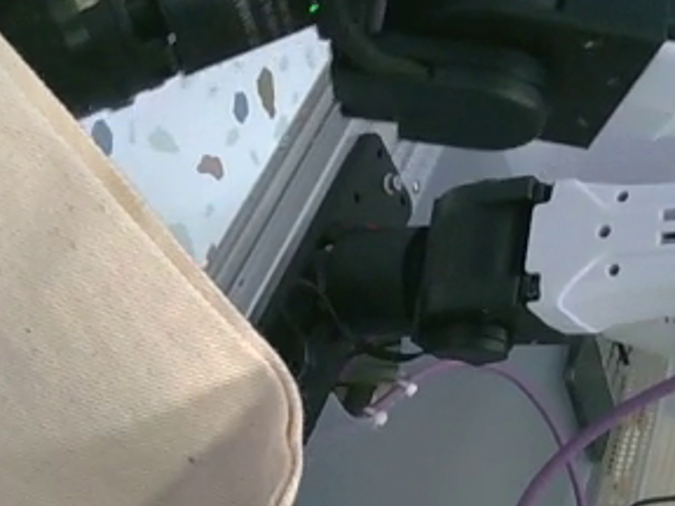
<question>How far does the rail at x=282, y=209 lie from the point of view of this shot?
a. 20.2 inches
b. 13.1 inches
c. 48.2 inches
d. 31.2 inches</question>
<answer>a. 20.2 inches</answer>
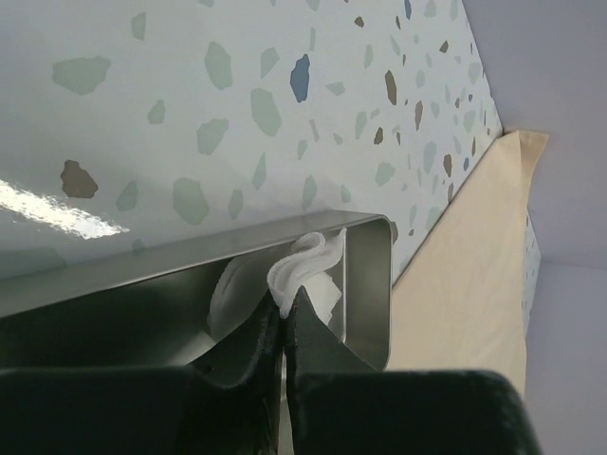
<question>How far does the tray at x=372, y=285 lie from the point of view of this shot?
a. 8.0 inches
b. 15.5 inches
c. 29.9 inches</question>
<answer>a. 8.0 inches</answer>
